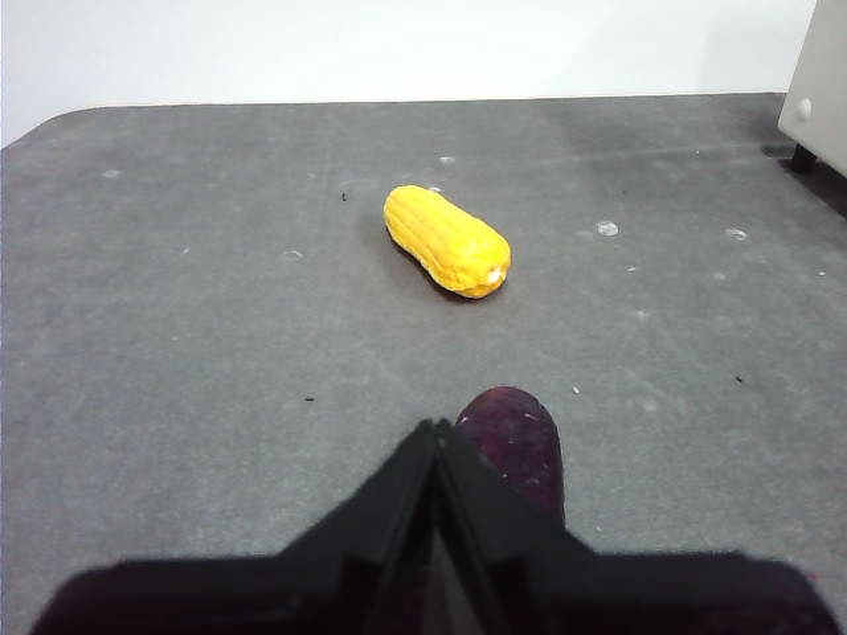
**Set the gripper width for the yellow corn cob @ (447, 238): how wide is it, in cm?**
Approximately 4.7 cm.

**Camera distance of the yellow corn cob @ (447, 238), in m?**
Approximately 0.361 m.

